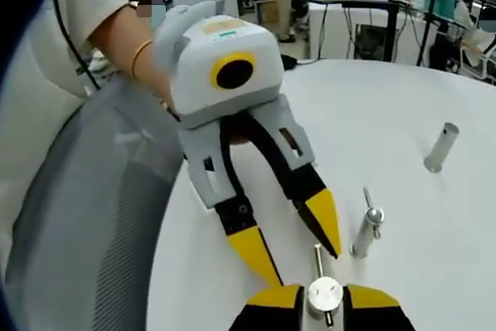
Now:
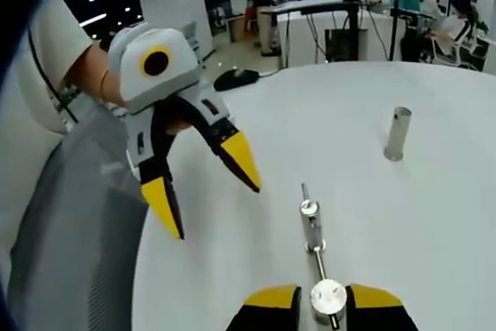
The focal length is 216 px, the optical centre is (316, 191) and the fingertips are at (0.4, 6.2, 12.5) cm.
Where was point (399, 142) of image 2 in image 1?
[442, 155]
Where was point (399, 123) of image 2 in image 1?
[445, 138]
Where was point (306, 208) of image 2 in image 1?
[372, 216]
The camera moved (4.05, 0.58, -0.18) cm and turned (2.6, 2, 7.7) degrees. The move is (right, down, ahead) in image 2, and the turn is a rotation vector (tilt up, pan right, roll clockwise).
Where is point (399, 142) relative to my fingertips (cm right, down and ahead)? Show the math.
Same point in image 1: (442, 155)
Lens distortion: too large to triangulate
Estimated depth ≈ 23.2 cm
Right of the camera ≈ 9.6 cm
Down from the camera ≈ -5.7 cm
From the fingertips = (right, down, depth) − fingertips = (9.6, -5.7, 23.2) − (0.4, 6.2, 12.5) = (9.2, -11.9, 10.7) cm
Between the fingers? no
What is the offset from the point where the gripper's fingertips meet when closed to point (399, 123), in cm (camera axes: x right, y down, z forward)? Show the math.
Same point in image 1: (445, 138)
Lens distortion: too large to triangulate
Estimated depth ≈ 21.3 cm
Right of the camera ≈ 8.9 cm
Down from the camera ≈ -7.3 cm
From the fingertips = (right, down, depth) − fingertips = (8.9, -7.3, 21.3) − (0.4, 6.2, 12.5) = (8.5, -13.5, 8.8) cm
Between the fingers? no
